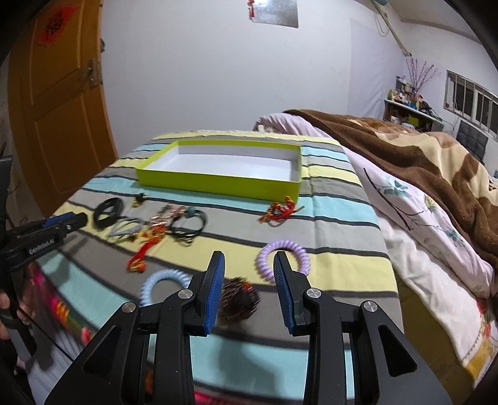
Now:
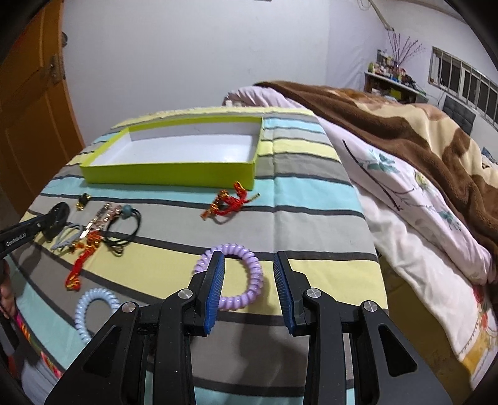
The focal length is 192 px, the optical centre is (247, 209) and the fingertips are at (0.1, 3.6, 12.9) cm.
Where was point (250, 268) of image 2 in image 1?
[300, 257]
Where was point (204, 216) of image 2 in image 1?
[261, 220]
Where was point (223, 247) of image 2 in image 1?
[280, 242]
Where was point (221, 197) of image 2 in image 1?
[274, 207]
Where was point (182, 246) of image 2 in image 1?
[245, 241]
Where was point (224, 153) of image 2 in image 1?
[269, 173]
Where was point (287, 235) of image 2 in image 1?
[324, 237]
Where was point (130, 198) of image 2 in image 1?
[190, 201]
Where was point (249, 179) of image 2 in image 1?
[294, 195]
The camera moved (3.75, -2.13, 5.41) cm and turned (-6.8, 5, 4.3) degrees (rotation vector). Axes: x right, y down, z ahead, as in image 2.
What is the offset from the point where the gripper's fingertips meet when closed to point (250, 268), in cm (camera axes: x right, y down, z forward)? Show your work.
Same point in image 1: (300, 257)
Lens distortion: small
With the camera's turn undone = (300, 257) rotated by (6.8, -5, -4.3) degrees = (284, 229)
Shift in y = 229 - 268 = -39 px
Pixels from centre = 229 - 209 = 20 px
Depth = (focal length × move down - pixels from centre × move ahead) / shift = (192 × (-2.13) - 20 × 5.41) / (-39) = (-408.96 - 108.2) / (-39) = -517.16 / (-39) = 13.3 cm
Right of the camera = (x - centre x) × depth / focal length = (250 - 247) × 13.3 / 192 = 0.2 cm
Down from the camera = (y - centre y) × depth / focal length = (268 - 209) × 13.3 / 192 = 4.1 cm
From the fingertips = (right, down, depth) - fingertips = (0.2, 4.1, 13.3) - (0.1, 3.6, 12.9) = (0.1, 0.5, 0.4) cm
Between the fingers? yes
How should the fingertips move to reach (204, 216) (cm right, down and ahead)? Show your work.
Same point in image 1: (261, 220)
Lens distortion: small
With the camera's turn undone = (261, 220) rotated by (6.8, -5, -4.3) degrees = (244, 197)
Shift in x = 244 - 204 = 40 px
Pixels from centre = 244 - 247 = -3 px
Depth = (focal length × move right - pixels from centre × move ahead) / shift = (192 × 3.75 - (-3) × 5.41) / 40 = (720 - (-16.23)) / 40 = 736.23 / 40 = 18.4 cm
Right of the camera = (x - centre x) × depth / focal length = (204 - 247) × 18.4 / 192 = -4.1 cm
Down from the camera = (y - centre y) × depth / focal length = (216 - 209) × 18.4 / 192 = 0.7 cm
From the fingertips = (right, down, depth) - fingertips = (-4.1, 0.7, 18.4) - (0.1, 3.6, 12.9) = (-4.2, -2.9, 5.5) cm
Between the fingers? no
